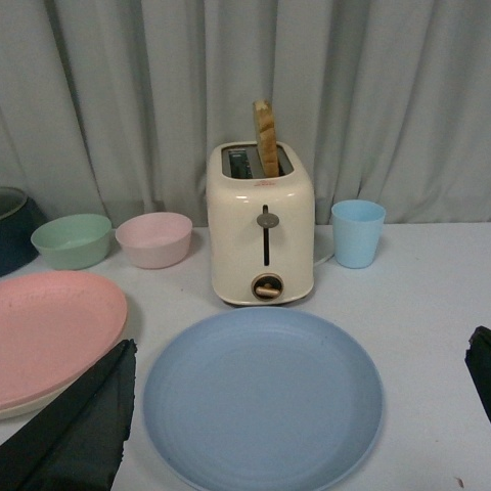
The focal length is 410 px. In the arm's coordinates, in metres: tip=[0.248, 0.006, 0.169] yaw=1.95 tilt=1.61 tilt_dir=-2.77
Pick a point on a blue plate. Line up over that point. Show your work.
Blue plate: pixel (263, 396)
Where the gripper would land: below the picture
Gap right in the picture ≈ -0.005 m
Gap up in the picture ≈ 0.206 m
Picture right, in the arm's axes = (cos(yaw), sin(yaw)) = (cos(1.95), sin(1.95)) = (-0.370, 0.929)
Picture up, in the arm's axes = (-sin(yaw), cos(yaw)) = (-0.929, -0.370)
Move = gap right × picture right + gap up × picture up = -0.005 × (-0.370, 0.929) + 0.206 × (-0.929, -0.370) = (-0.190, -0.081) m
New position = tip + move = (0.248, 0.006) + (-0.190, -0.081) = (0.058, -0.075) m
Distance to move = √((-0.190)² + (-0.081)²) = 0.207 m
Lined up already (within 0.02 m)? 0.207 ≥ 0.02, so no
